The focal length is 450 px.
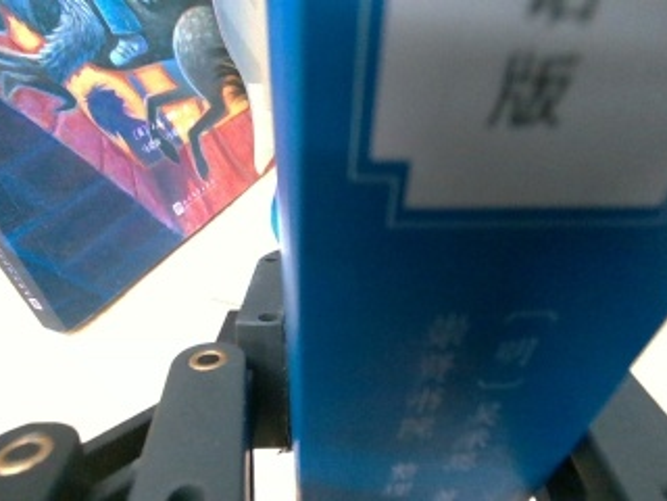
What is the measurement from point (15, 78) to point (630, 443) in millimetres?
185

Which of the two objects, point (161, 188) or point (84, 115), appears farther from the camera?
point (161, 188)

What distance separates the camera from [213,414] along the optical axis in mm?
60

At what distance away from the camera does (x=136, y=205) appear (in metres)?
0.19

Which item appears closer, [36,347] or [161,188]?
[36,347]

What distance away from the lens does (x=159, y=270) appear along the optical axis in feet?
0.65

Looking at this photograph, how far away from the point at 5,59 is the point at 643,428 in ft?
0.61

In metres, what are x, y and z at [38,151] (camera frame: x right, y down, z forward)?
(-0.101, -0.034, 0.153)

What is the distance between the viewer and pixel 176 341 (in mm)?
169

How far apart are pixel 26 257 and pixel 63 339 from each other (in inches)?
1.36

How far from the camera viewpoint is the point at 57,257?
161 millimetres

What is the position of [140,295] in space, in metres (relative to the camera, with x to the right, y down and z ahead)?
(-0.080, 0.019, 0.186)

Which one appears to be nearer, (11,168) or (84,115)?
(11,168)

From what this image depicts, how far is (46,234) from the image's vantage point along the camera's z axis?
15.7 centimetres

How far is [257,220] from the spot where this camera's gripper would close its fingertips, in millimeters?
126

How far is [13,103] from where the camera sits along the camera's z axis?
0.476 ft

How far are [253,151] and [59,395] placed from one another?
0.519 feet

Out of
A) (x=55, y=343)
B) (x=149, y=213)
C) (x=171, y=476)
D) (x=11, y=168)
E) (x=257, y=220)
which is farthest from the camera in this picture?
(x=257, y=220)

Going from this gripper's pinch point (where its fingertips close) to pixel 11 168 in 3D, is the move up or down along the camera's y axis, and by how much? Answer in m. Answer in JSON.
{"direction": "up", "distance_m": 0.033}

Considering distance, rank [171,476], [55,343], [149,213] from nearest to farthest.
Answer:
[171,476] < [55,343] < [149,213]

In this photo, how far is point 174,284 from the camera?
192 mm

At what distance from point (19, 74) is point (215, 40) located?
0.11 m

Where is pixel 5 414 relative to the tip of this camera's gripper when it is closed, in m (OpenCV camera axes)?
(-0.113, 0.046, 0.030)

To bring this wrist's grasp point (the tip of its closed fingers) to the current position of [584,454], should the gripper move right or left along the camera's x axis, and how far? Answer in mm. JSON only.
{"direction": "right", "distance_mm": 25}

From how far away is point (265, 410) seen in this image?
0.08 meters

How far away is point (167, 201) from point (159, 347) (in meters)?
0.07

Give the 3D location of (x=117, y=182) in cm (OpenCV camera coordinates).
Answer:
(-8.7, -2.7, 18.1)
